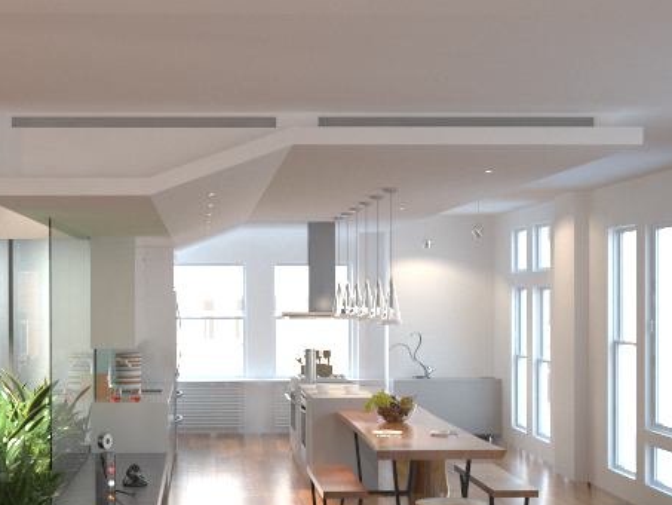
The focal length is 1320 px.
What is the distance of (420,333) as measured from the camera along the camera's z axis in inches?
641

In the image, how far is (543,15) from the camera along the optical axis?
458cm

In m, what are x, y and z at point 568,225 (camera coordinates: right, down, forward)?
(2.19, -0.25, 12.68)

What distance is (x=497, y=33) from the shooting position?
16.0 ft

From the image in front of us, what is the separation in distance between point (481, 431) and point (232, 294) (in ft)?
11.7

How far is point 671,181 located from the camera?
33.9 ft

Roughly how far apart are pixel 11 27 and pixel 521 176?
15.5 feet

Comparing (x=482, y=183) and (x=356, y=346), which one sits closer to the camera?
(x=482, y=183)

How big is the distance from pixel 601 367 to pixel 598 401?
326mm

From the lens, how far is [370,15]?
4.53 m

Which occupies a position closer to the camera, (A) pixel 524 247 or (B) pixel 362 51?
(B) pixel 362 51

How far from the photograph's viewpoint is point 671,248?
34.6 feet

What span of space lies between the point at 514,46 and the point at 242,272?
11.8 m

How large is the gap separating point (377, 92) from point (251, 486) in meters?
6.45

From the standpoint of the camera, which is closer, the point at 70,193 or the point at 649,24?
the point at 649,24

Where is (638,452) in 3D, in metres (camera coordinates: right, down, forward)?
(2.49, 1.65, 11.02)

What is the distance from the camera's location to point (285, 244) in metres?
16.7

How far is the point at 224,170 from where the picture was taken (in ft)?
22.3

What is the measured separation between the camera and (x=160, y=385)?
534 inches

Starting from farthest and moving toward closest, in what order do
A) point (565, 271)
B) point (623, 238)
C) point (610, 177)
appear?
point (565, 271), point (623, 238), point (610, 177)

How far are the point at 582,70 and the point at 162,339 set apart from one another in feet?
29.1

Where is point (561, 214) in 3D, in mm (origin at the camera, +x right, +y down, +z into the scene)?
(2166, -359, 12940)

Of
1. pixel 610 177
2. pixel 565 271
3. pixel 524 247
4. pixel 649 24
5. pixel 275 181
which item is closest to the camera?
pixel 649 24
